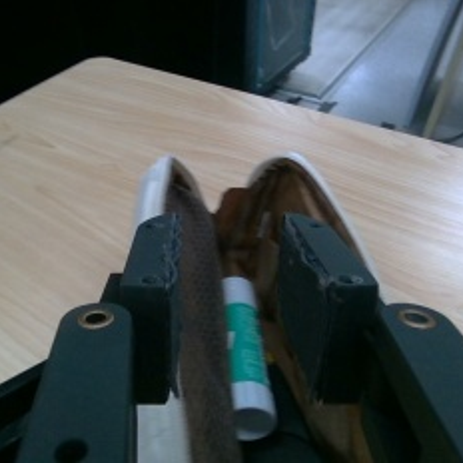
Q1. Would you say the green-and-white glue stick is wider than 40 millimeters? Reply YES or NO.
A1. NO

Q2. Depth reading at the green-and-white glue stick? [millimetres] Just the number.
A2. 211

